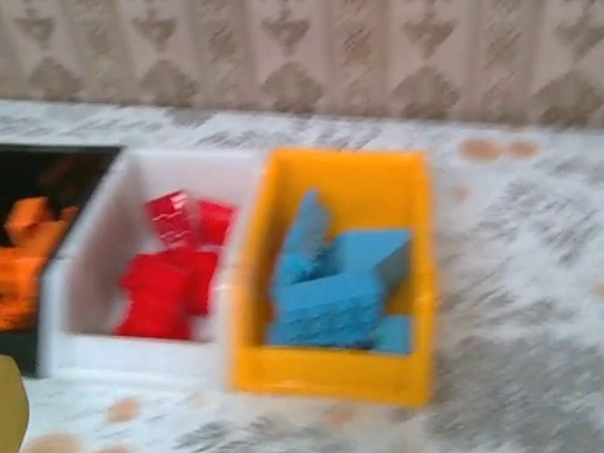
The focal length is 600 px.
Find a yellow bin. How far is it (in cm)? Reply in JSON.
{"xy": [370, 190], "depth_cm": 46.3}
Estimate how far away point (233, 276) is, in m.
0.370
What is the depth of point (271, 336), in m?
0.380
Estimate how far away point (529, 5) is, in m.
0.552
